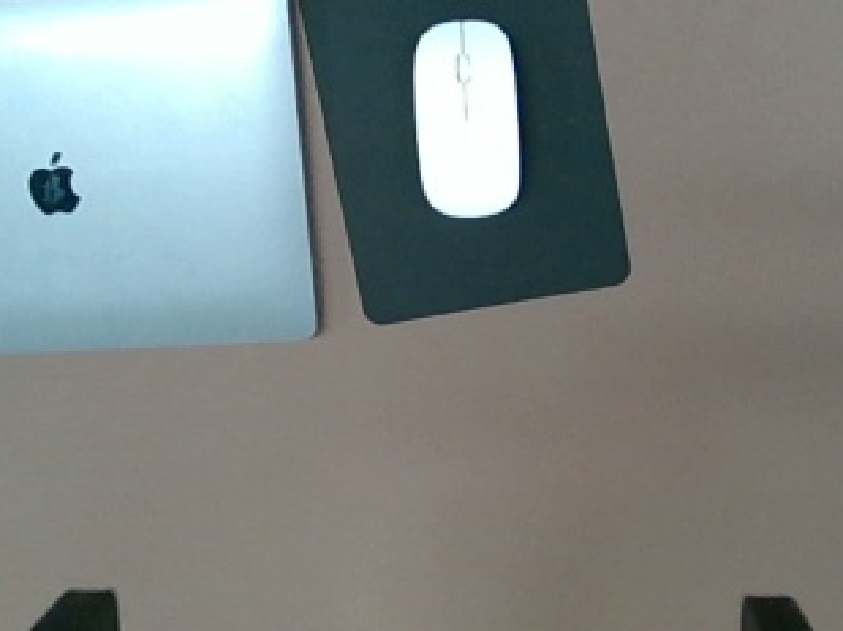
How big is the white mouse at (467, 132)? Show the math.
True size ≈ 11.1 cm
Opposite edges: (460, 20), (473, 215)
Apparent size = √((473 - 460)² + (215 - 20)²) = 195 px
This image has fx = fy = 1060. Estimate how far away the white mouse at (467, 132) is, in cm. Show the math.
Distance from the camera = focal length × true size / apparent size = 1060 × 11.1 / 195 = 60.3 cm
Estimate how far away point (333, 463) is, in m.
0.66
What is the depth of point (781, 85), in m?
0.61
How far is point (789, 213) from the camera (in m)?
0.63
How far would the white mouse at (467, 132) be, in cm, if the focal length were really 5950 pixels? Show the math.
Distance from the camera = focal length × true size / apparent size = 5950 × 11.1 / 195 = 338.7 cm
